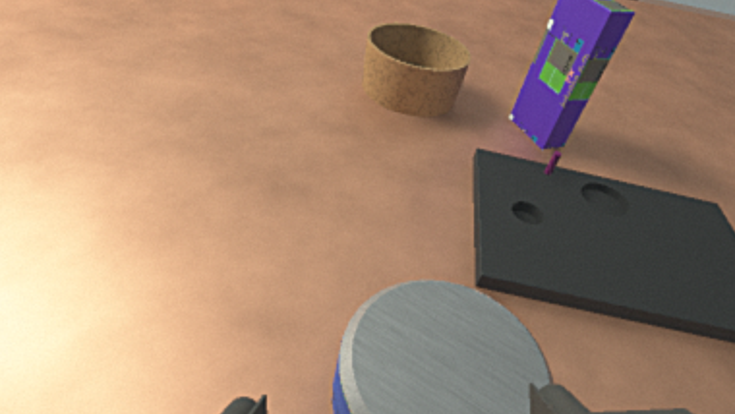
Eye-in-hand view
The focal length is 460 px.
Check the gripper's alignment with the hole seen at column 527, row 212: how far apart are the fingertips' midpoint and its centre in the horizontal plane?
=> 18.9 cm
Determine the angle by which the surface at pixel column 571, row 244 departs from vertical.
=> 90 degrees
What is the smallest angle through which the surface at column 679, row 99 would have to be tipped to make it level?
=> 0 degrees
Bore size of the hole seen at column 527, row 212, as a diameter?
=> 2.1 cm
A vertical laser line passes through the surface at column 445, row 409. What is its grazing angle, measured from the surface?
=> 90 degrees
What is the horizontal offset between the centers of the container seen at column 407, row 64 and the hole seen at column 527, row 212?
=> 16.8 cm
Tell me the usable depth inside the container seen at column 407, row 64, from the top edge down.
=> 3.2 cm
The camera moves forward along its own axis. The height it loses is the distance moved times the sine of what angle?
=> 41 degrees
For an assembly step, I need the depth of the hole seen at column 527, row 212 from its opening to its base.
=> 0.8 cm
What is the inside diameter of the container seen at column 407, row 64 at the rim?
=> 8.1 cm
